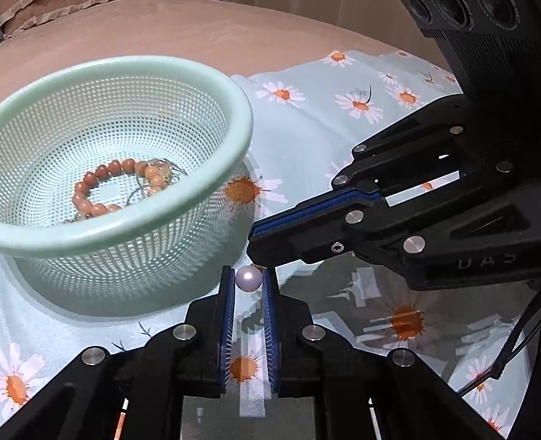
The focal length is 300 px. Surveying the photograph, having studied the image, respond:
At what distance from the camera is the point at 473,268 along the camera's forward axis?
75 millimetres

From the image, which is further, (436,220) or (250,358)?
(250,358)

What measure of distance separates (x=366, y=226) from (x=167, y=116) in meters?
0.213

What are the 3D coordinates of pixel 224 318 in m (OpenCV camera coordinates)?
(-0.014, 0.032, 0.091)

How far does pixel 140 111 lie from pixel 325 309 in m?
0.229

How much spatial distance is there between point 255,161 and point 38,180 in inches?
7.62

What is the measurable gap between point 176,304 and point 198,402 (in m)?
0.060

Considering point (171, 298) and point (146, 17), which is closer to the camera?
point (171, 298)

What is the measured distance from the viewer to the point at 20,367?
0.363ft

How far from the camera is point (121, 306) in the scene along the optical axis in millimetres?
154

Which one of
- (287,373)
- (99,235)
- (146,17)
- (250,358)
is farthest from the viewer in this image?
(146,17)

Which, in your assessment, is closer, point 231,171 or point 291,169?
point 231,171

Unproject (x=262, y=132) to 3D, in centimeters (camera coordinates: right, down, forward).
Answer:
(-0.7, -8.4, 27.4)

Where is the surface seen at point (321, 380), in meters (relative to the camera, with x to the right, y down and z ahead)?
(0.014, 0.042, 0.068)

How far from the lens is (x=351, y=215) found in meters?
0.106

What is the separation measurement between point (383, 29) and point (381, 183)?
117.3cm

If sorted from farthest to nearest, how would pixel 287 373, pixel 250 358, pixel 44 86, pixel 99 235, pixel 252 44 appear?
pixel 252 44 > pixel 44 86 > pixel 250 358 > pixel 99 235 > pixel 287 373

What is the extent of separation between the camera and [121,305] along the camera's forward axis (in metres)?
0.154

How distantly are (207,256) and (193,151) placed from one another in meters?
0.099

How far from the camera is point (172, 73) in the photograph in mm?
217

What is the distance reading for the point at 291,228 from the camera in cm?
11.8

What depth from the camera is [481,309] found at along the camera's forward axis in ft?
0.567

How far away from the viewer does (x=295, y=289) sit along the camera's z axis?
18.0cm
